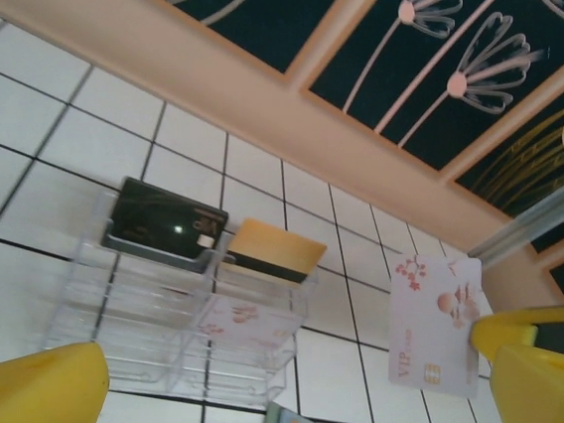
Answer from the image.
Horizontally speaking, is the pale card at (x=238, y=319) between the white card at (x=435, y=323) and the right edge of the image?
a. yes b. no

b.

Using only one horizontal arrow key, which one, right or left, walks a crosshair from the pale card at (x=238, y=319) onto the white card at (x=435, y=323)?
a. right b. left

a.

